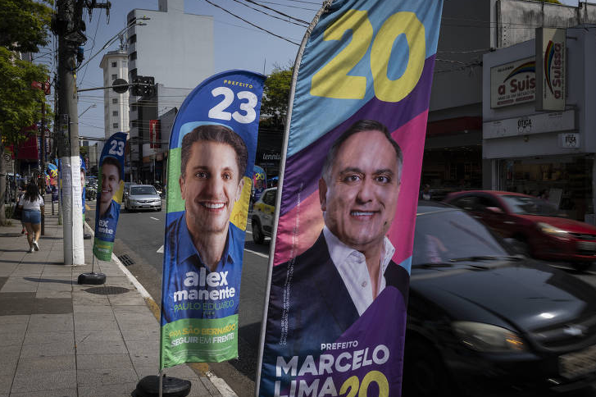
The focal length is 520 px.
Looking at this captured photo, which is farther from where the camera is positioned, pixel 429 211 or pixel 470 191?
pixel 470 191

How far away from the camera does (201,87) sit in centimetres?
395

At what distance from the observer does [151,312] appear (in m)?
7.68

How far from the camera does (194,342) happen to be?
13.5 feet

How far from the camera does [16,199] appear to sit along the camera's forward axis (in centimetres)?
3517

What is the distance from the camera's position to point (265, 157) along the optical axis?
52.0 meters

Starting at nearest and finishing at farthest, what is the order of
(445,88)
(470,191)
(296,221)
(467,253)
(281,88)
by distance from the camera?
(296,221)
(467,253)
(470,191)
(445,88)
(281,88)

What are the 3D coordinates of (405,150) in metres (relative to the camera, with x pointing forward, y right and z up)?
(2.74, 0.56, 0.25)

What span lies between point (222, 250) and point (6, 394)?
2209mm

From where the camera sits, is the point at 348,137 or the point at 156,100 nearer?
the point at 348,137

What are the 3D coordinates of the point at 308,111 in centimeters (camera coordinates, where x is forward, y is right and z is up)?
(242, 5, 40)

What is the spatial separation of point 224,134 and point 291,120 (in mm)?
1702

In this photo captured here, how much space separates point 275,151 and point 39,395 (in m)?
48.5

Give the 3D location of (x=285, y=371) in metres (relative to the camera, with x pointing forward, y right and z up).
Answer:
(2.41, -0.06, -0.80)

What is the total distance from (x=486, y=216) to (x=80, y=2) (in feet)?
33.5

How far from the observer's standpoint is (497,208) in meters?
12.0

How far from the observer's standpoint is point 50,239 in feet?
55.5

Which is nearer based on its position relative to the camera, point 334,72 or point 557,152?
point 334,72

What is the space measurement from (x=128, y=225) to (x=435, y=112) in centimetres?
1733

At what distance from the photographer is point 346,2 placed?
2440mm

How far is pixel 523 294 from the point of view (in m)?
4.22

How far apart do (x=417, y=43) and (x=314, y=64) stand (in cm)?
71

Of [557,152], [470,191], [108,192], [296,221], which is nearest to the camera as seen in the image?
[296,221]
